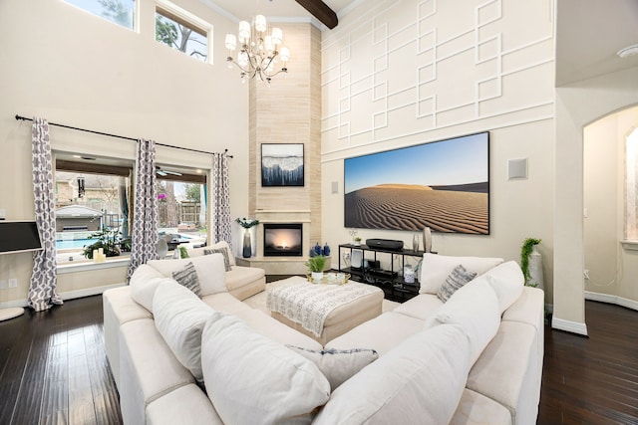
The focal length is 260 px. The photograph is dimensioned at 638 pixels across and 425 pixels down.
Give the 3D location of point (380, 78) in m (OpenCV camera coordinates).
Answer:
(1.10, -2.42, 4.75)

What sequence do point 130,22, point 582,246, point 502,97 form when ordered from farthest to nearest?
point 130,22 → point 502,97 → point 582,246

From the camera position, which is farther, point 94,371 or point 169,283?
point 94,371

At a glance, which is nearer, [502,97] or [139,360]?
[139,360]

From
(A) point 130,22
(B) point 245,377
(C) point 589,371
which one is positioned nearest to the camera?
(B) point 245,377

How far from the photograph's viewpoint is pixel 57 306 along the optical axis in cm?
352

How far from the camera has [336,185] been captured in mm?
5555

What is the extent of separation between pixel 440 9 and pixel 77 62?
538 centimetres

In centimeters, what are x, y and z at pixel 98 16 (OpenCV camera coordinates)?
(-335, -298, 401)

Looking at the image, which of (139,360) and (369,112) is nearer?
(139,360)

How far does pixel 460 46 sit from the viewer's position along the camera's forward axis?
12.4ft

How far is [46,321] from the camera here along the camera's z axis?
302 cm

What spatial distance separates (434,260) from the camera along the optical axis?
2.75 metres

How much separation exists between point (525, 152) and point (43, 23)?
6554mm

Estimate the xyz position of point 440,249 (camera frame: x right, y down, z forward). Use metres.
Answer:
(1.84, 0.56, 4.01)

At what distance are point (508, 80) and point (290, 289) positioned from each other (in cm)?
376

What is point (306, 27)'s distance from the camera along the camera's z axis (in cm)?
563

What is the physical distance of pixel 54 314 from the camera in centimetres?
326

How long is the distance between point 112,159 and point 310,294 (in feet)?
13.0

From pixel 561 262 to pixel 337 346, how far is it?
269 centimetres

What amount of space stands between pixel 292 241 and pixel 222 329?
4587mm

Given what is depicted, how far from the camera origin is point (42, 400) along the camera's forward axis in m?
1.79

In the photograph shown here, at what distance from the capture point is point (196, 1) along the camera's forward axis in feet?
16.6
